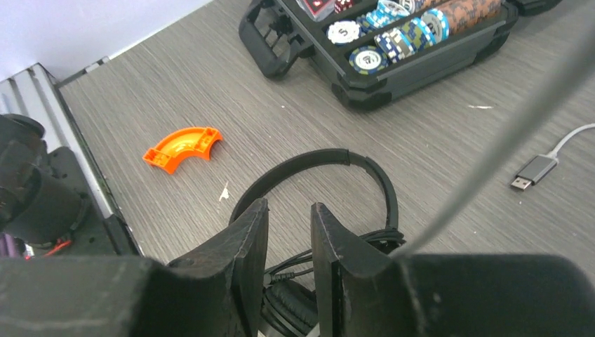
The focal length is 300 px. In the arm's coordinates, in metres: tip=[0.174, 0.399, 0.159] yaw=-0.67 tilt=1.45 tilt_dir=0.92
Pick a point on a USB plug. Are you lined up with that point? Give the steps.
USB plug: at (542, 164)
Going straight down, the gripper lands at: (312, 278)
Gap right in the image ≈ 0.218 m
Gap up in the image ≈ 0.090 m
Image right, in the arm's axes = (cos(yaw), sin(yaw)) = (cos(-0.67), sin(-0.67)) = (0.784, -0.621)
Image up, in the arm's axes = (-sin(yaw), cos(yaw)) = (0.621, 0.784)
Move = gap right * image right + gap up * image up = 0.218 * (0.784, -0.621) + 0.090 * (0.621, 0.784) = (0.227, -0.065) m
New position = tip + move = (0.174, 0.399) + (0.227, -0.065) = (0.401, 0.334) m
Length of the move = sqrt(0.227^2 + (-0.065)^2) = 0.236 m
Lined up (within 0.02 m)? 0.236 >= 0.02, so no
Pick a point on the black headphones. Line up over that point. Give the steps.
Black headphones: at (290, 310)
Going straight down, the gripper lands at: (312, 278)
Gap right in the image ≈ -0.010 m
Gap up in the image ≈ -0.035 m
Image right, in the arm's axes = (cos(yaw), sin(yaw)) = (cos(-0.67), sin(-0.67)) = (0.784, -0.621)
Image up, in the arm's axes = (-sin(yaw), cos(yaw)) = (0.621, 0.784)
Move = gap right * image right + gap up * image up = -0.010 * (0.784, -0.621) + (-0.035) * (0.621, 0.784) = (-0.030, -0.021) m
New position = tip + move = (0.174, 0.399) + (-0.030, -0.021) = (0.144, 0.378) m
Length of the move = sqrt((-0.030)^2 + (-0.021)^2) = 0.037 m
Lined up to begin with (within 0.02 m)? 0.037 >= 0.02, so no
